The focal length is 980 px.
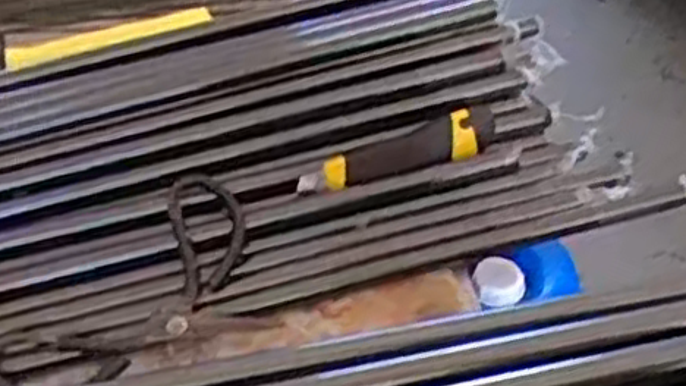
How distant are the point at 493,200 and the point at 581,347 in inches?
6.57

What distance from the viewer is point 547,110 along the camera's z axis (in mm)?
790

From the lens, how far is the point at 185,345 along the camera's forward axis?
25.45 inches

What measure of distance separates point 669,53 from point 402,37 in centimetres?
181.4

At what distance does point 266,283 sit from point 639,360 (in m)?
0.26

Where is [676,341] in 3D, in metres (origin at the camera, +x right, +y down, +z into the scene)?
(0.205, 0.091, 0.595)

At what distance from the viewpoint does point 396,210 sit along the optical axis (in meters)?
0.73

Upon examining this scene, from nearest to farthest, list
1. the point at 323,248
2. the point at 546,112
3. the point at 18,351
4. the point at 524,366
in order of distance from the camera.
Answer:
the point at 524,366 → the point at 18,351 → the point at 323,248 → the point at 546,112

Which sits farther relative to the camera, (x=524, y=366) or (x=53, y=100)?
(x=53, y=100)

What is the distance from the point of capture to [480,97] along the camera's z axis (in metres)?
0.80

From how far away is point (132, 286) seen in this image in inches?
27.10

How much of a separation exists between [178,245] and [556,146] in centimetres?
30.5

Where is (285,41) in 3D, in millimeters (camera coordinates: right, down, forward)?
(-48, -127, 822)

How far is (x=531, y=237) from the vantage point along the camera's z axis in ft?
2.39

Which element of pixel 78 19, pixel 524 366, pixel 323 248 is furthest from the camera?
pixel 78 19

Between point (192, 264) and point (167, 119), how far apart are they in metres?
0.13

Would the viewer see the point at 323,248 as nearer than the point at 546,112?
Yes

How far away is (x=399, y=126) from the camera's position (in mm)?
773

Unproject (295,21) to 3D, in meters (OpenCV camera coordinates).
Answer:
(-0.041, -0.147, 0.841)

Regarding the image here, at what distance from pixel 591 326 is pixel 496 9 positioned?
0.31 meters

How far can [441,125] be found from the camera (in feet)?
2.48

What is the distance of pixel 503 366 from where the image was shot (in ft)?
1.93
